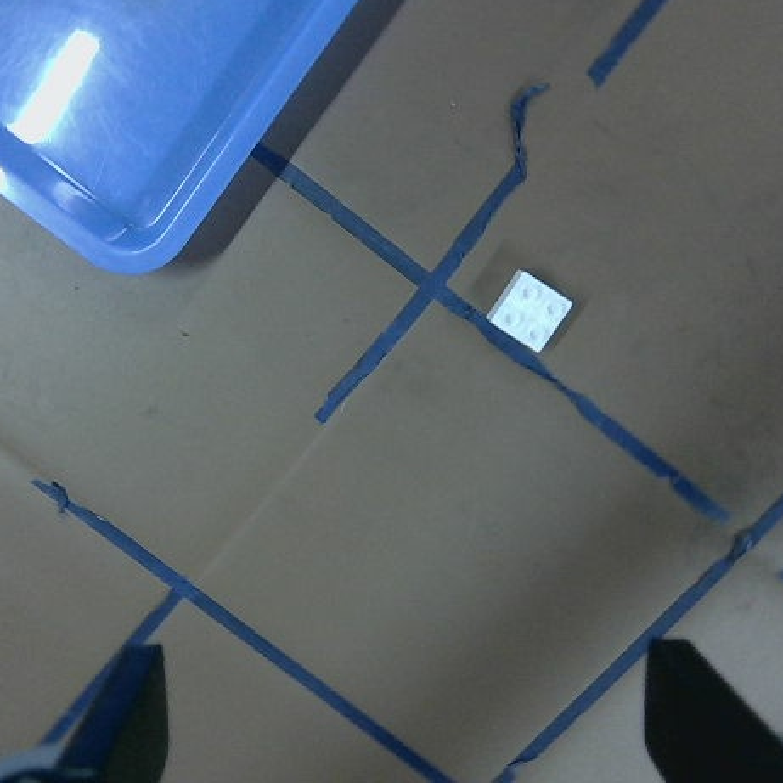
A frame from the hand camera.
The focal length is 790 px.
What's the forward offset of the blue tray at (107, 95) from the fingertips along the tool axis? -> 11.6 in
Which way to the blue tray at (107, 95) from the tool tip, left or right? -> left
